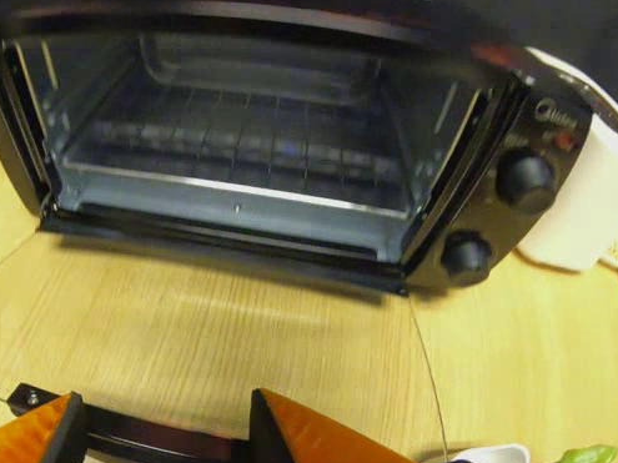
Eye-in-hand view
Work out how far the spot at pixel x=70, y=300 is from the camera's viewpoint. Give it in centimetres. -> 22.1 cm
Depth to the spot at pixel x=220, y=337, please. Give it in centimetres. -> 22.9 cm
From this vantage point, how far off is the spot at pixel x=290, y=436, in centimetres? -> 11.0 cm
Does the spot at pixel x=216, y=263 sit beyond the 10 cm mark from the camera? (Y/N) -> Y
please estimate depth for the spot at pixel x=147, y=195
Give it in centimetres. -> 25.1 cm
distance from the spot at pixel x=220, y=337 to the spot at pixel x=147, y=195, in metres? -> 0.115 m
